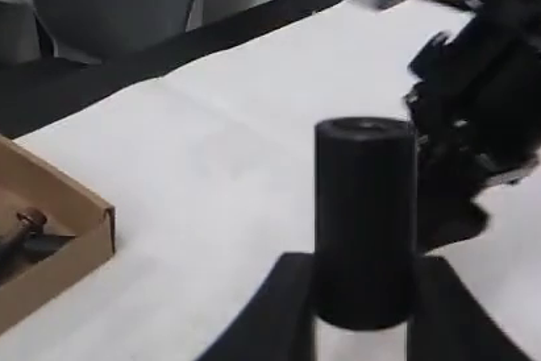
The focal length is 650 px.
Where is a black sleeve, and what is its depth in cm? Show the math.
Location: (365, 208)
Edge pixels: (365, 117), (365, 330)
Apparent size = 330 - 117 = 213 px
Real size ≈ 3.9 cm
Distance = focal length * real size / apparent size = 650 * 3.9 / 213 = 11.9 cm
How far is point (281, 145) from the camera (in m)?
0.558
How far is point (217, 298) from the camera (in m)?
0.415
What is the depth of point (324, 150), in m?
0.119
